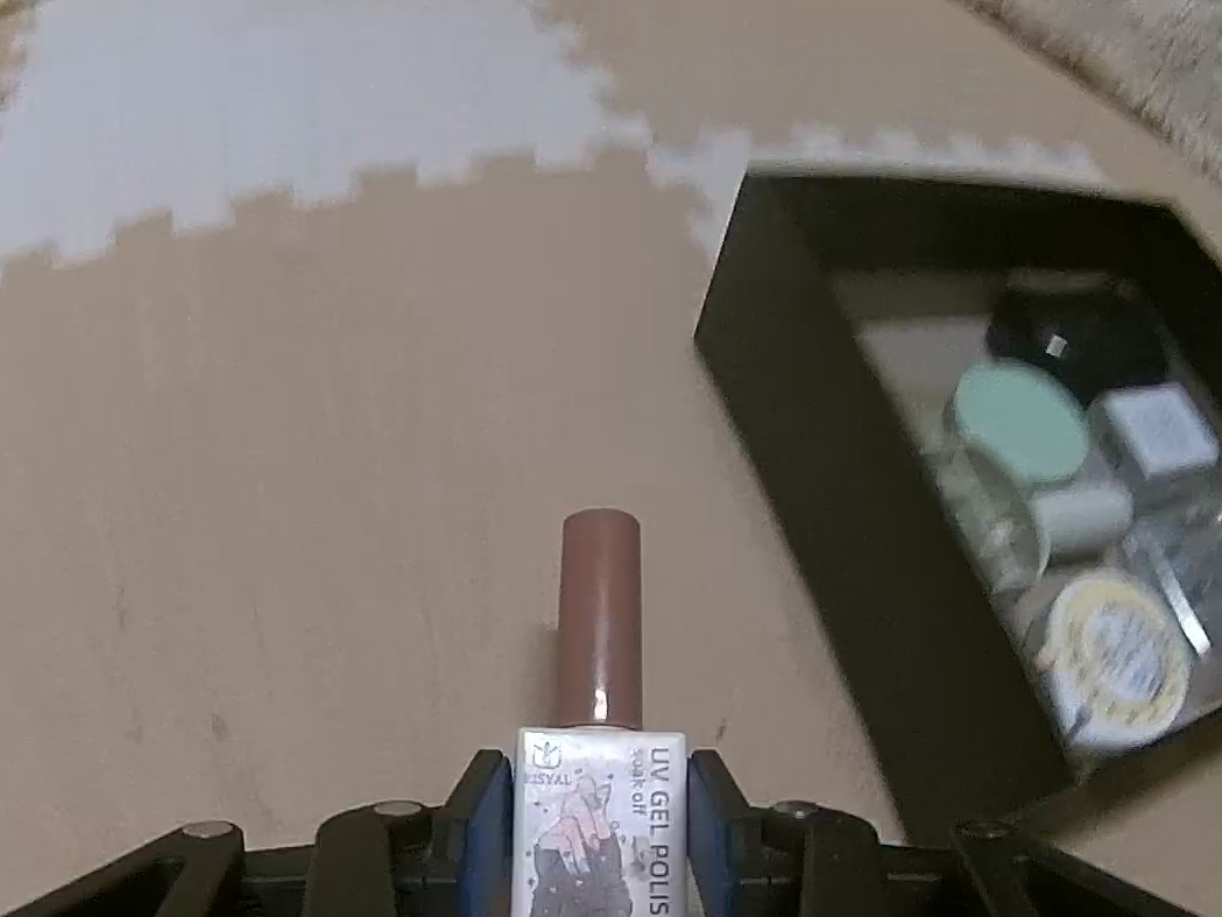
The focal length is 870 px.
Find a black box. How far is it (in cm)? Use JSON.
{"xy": [940, 684], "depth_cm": 17.7}
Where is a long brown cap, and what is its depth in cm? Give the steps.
Pixel: (598, 615)
Opposite edges: (558, 618), (640, 618)
Size in pixels = 640 - 558 = 82 px
Physical size ≈ 1.5 cm
Depth = focal length · physical size / size in pixels = 870 · 1.5 / 82 = 15.9 cm
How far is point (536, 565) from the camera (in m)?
0.23
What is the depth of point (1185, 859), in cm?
20.6
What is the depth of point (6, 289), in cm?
24.8
